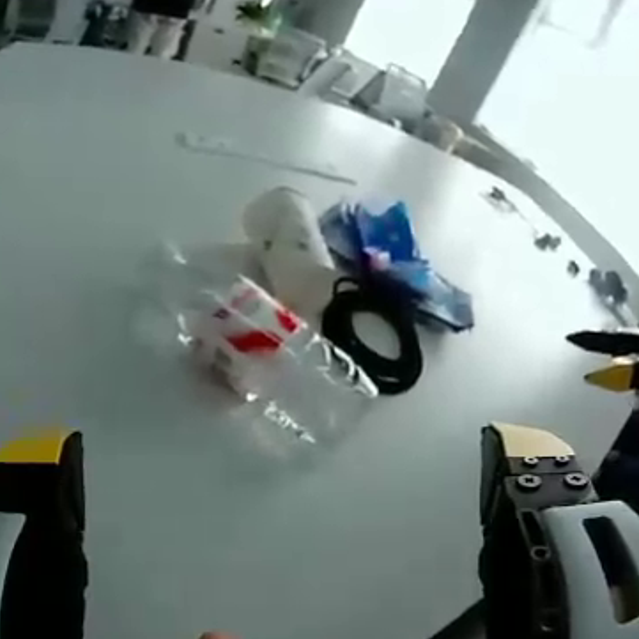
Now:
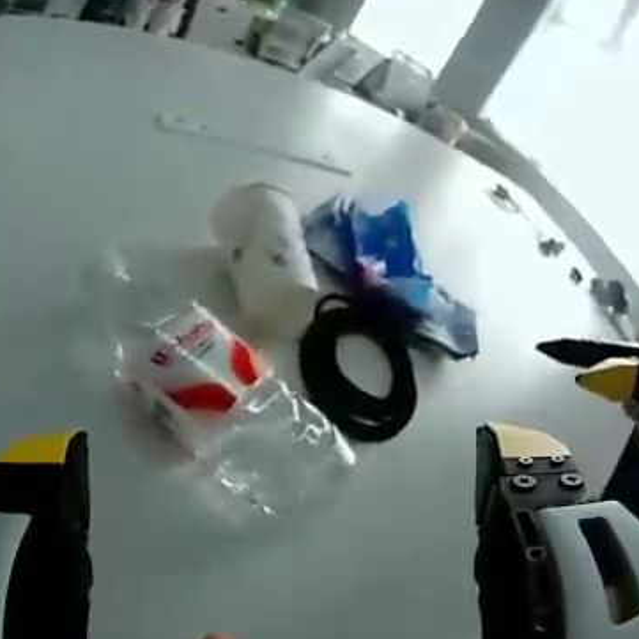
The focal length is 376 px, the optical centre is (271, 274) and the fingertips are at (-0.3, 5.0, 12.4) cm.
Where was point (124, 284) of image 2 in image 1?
[180, 266]
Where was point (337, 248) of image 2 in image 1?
[346, 242]
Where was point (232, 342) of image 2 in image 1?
[276, 306]
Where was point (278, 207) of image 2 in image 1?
[299, 207]
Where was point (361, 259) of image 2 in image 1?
[368, 249]
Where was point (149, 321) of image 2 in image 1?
[208, 289]
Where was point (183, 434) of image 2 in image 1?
[238, 380]
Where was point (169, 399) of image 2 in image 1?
[231, 347]
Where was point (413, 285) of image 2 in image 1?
[413, 269]
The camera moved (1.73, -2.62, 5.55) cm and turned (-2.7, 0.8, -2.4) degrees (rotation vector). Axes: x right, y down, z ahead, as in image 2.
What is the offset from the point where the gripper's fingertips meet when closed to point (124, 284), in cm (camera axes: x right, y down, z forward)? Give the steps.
Same point in image 1: (180, 266)
Lens distortion: too large to triangulate
Estimated depth: about 20.9 cm
Right of the camera: about -8.6 cm
Down from the camera: about 0.5 cm
From the fingertips = (right, down, depth) - fingertips = (-8.6, 0.5, 20.9) - (-0.3, 5.0, 12.4) = (-8.3, -4.5, 8.5) cm
Is that point where the fingertips would close? no
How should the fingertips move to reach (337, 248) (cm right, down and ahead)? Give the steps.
Same point in image 1: (346, 242)
Lens distortion: small
Without the rotation = (346, 242) rotated by (2.7, -0.8, 2.4) degrees = (343, 227)
Parallax in y = 227 - 248 = -21 px
Pixels from centre = 227 - 274 = -47 px
Depth = (focal length * move down - pixels from centre * move ahead) / parallax = (376 * (-2.62) - (-47) * 5.55) / (-21) = (-985.12 - (-260.85)) / (-21) = -724.27 / (-21) = 34.5 cm
Right of the camera = (x - centre x) * depth / focal length = (337 - 271) * 34.5 / 376 = 6.1 cm
Down from the camera = (y - centre y) * depth / focal length = (248 - 274) * 34.5 / 376 = -2.4 cm
From the fingertips = (right, down, depth) - fingertips = (6.1, -2.4, 34.5) - (-0.3, 5.0, 12.4) = (6.4, -7.4, 22.1) cm
Is that point where the fingertips would close? no
